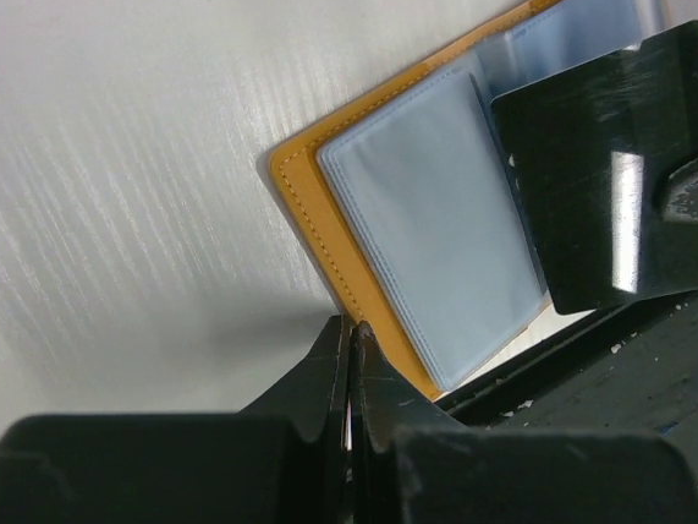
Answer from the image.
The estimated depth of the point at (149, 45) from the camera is 11.4 cm.
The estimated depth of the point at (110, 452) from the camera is 3.2 cm.
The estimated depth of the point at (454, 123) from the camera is 14.6 cm.
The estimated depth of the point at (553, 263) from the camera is 16.3 cm.
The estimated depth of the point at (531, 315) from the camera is 17.4 cm.
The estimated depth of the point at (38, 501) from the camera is 3.0 cm.
